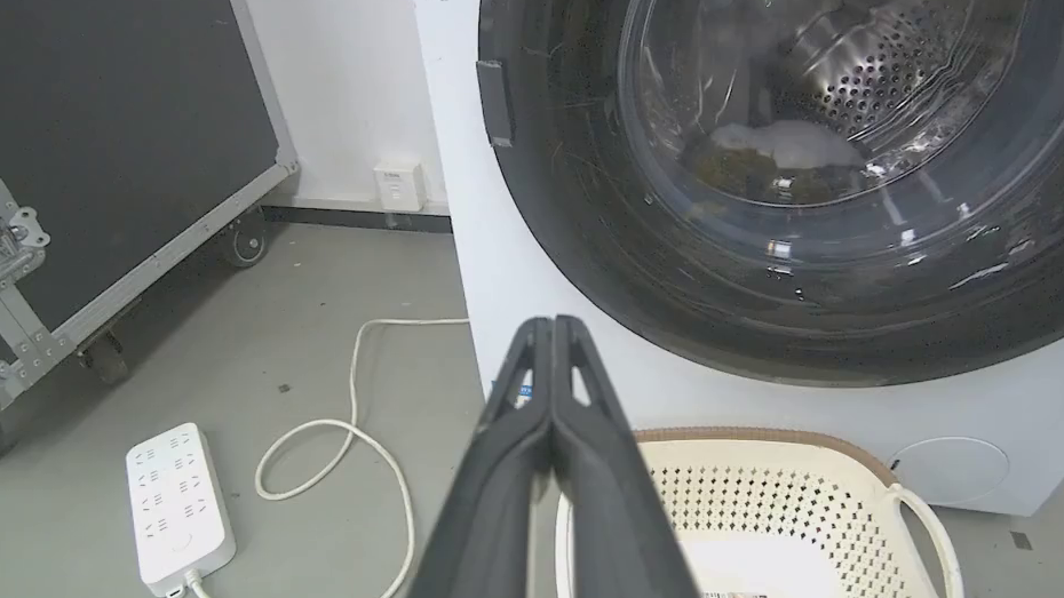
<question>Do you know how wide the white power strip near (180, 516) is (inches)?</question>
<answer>Somewhere near 4.2 in.</answer>
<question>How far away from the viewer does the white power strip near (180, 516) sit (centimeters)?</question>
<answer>Roughly 66.6 cm from the viewpoint.</answer>
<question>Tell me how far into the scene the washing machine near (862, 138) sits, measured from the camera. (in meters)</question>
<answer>The washing machine near (862, 138) sits about 0.431 m away.</answer>
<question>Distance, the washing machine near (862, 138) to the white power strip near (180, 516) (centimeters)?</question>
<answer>About 82.8 cm, straight-line.</answer>
